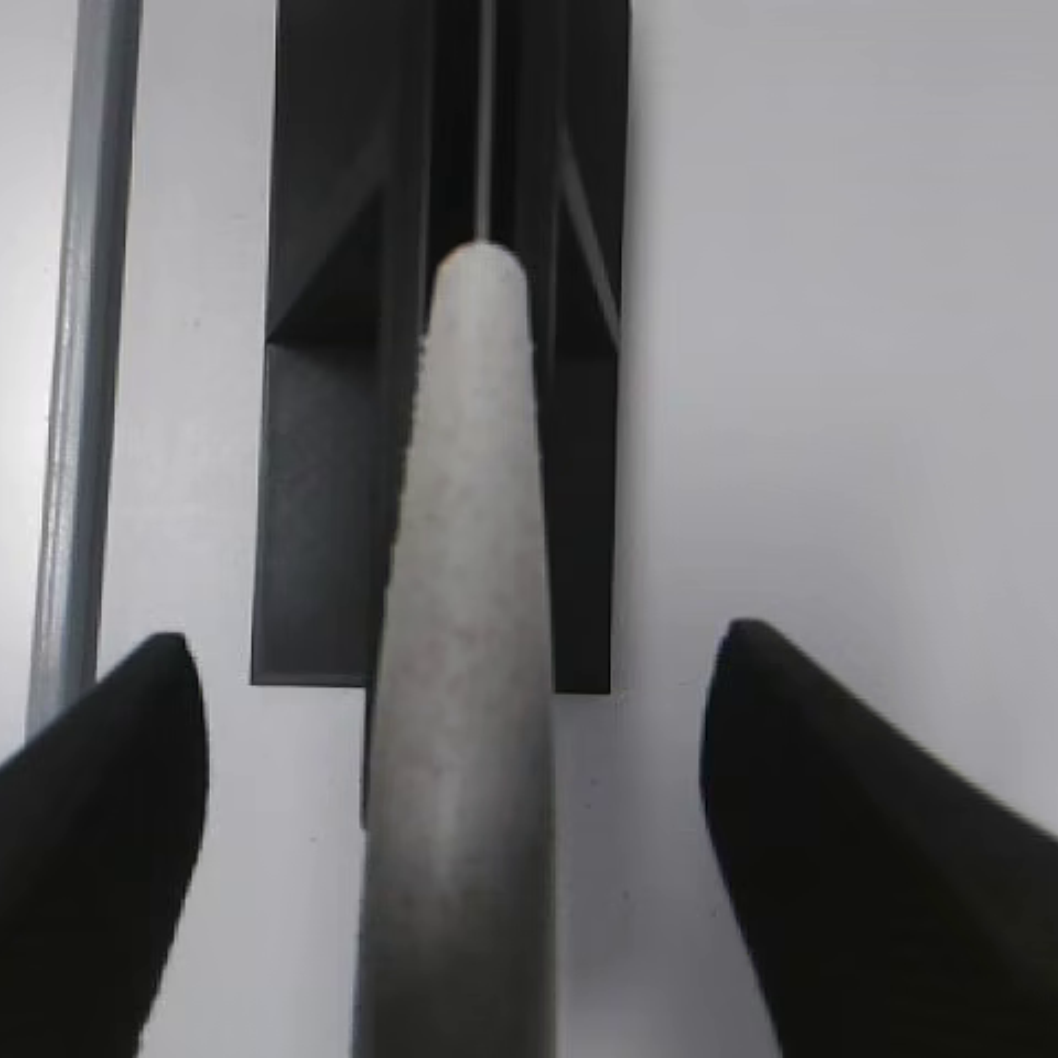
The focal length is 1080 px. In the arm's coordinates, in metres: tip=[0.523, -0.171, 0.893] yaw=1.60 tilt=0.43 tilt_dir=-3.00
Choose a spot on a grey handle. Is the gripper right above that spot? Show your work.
Grey handle: at (468, 660)
Spot straight below the gripper: (460, 715)
Gap right in the picture ~ 0.001 m
Gap up in the picture ~ 0.010 m
Picture right, in the arm's axes = (cos(yaw), sin(yaw)) = (cos(1.60), sin(1.60)) = (-0.029, 1.000)
Picture up, in the arm's axes = (-sin(yaw), cos(yaw)) = (-1.000, -0.029)
Move = gap right * picture right + gap up * picture up = 0.001 * (-0.029, 1.000) + 0.010 * (-1.000, -0.029) = (-0.010, 0.001) m
New position = tip + move = (0.523, -0.171) + (-0.010, 0.001) = (0.513, -0.170) m
Distance to move = sqrt((-0.010)**2 + 0.001**2) = 0.010 m
Lined up (within 0.02 m)? 0.010 < 0.02, so yes
